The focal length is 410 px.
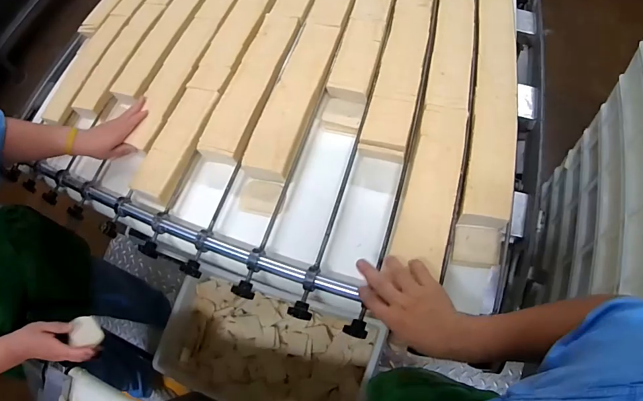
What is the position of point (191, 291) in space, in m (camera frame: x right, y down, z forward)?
(-0.432, 0.318, 1.305)

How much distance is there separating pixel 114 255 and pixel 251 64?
1.314 metres

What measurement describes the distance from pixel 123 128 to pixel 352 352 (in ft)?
3.173

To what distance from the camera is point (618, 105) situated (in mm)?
841

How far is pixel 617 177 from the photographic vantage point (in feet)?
2.635

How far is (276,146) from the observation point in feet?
2.198

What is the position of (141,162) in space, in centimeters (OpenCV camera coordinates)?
(-33.6, -6.5, 70.8)

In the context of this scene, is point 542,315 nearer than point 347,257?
Yes

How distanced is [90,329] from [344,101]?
609 millimetres

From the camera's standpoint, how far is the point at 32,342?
530 millimetres

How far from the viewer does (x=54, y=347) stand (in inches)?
21.43

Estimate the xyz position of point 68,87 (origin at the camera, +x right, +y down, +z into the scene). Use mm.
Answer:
(-615, -259, 822)

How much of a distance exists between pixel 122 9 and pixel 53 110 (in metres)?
0.339

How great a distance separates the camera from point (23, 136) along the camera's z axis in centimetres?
72.2

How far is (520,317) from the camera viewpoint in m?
0.416

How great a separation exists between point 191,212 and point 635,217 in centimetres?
90.7

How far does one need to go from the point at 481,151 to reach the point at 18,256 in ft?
2.965

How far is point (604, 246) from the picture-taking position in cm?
81.5

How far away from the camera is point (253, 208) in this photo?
67.4 cm
